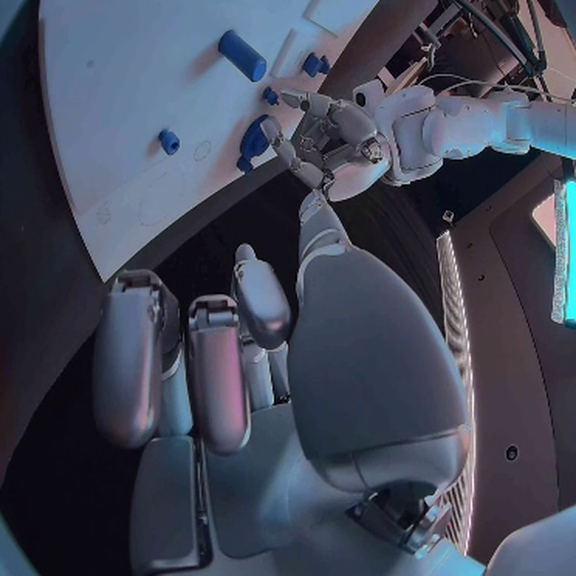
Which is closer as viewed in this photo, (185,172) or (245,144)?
(185,172)

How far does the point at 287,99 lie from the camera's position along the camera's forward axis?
235 mm

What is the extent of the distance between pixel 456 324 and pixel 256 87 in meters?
2.725

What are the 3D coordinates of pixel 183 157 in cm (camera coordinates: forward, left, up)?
(18.2, 10.8, 10.5)

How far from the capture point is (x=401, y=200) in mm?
2294

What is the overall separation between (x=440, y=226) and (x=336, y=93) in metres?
3.398

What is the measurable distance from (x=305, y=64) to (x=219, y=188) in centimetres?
19.7

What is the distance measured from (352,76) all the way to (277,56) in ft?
1.170

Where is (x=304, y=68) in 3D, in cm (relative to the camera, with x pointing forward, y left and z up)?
(21.5, -1.6, 23.1)

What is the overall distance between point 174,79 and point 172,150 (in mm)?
43

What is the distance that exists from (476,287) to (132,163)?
9.917 feet

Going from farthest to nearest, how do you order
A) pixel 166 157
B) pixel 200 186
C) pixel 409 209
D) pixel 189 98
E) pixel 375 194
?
pixel 409 209 → pixel 375 194 → pixel 200 186 → pixel 166 157 → pixel 189 98

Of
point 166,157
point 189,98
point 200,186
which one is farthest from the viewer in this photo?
point 200,186

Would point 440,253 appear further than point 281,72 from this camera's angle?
Yes

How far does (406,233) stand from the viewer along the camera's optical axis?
2.049m

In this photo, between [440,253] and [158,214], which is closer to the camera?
[158,214]

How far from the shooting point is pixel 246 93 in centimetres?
18.7

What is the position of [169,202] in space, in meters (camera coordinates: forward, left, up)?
(0.217, 0.141, 0.079)

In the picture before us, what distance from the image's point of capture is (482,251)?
2018 mm

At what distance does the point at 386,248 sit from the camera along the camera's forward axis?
1658mm

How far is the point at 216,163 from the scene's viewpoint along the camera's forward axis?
0.811 ft

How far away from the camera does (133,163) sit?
13.0 centimetres

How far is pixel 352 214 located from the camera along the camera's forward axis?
1.494 m
